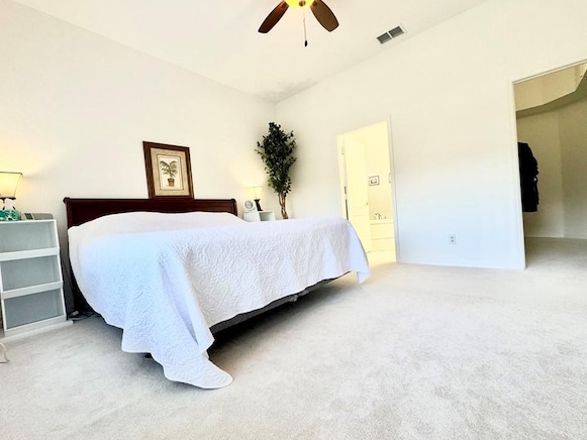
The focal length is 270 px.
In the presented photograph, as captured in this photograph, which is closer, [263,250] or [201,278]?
[201,278]

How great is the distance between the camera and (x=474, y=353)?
132 cm

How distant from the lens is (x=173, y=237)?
1.37 meters

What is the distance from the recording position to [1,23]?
2.37 meters

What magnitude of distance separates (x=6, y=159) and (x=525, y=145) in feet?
19.1

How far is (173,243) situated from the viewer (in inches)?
51.7

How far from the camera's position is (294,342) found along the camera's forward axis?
62.5 inches

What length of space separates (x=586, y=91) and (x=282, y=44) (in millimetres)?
4816

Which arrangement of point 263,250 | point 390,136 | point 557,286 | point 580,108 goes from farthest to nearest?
point 580,108, point 390,136, point 557,286, point 263,250

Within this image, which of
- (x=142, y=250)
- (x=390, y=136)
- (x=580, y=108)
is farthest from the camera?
(x=580, y=108)

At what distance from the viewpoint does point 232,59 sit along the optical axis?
11.5ft

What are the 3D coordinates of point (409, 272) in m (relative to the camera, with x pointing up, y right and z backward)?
(-0.62, 1.35, -3.09)

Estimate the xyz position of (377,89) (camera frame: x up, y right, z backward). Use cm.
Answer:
(181, 117, -372)

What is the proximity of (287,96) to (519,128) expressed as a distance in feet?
15.3

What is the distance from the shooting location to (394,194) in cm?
368

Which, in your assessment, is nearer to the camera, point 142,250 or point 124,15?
point 142,250

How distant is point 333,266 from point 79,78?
124 inches

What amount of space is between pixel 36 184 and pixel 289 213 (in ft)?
10.9

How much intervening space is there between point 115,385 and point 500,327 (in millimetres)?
2106

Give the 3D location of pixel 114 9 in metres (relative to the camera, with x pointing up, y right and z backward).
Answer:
(2.00, -1.70, -2.59)

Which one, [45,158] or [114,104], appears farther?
[114,104]

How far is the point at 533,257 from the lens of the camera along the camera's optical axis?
130 inches

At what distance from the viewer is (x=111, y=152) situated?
2.95m
